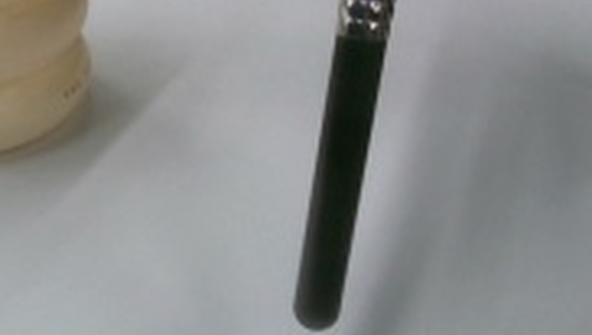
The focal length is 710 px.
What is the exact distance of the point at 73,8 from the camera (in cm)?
27.0

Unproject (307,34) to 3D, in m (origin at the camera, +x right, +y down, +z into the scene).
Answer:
(0.005, -0.074, 0.392)

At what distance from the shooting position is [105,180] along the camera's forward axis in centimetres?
27.7

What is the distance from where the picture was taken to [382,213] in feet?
0.94

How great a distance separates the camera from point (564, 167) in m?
0.33

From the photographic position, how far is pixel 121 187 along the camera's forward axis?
0.28 metres

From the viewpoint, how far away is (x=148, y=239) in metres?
0.26

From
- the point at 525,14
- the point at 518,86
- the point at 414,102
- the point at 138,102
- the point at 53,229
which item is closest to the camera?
the point at 53,229

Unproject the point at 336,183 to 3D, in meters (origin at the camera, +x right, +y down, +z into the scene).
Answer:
(0.009, 0.004, 0.170)

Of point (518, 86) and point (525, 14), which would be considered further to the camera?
point (525, 14)

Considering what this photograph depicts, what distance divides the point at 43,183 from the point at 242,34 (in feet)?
0.51

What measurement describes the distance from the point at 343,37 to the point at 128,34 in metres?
0.23

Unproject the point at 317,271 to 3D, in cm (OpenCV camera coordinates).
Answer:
(0.5, 2.5, 17.6)

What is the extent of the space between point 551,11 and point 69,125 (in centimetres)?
31.1

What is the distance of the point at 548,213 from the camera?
0.30 m

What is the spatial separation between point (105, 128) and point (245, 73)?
83 mm

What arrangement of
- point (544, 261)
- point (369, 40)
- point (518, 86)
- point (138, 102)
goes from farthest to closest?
point (518, 86), point (138, 102), point (544, 261), point (369, 40)

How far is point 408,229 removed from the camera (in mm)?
282

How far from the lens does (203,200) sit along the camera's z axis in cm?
27.7

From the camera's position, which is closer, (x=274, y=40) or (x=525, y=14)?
(x=274, y=40)

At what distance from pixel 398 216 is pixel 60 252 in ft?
0.43

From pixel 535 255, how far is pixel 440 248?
0.04 m
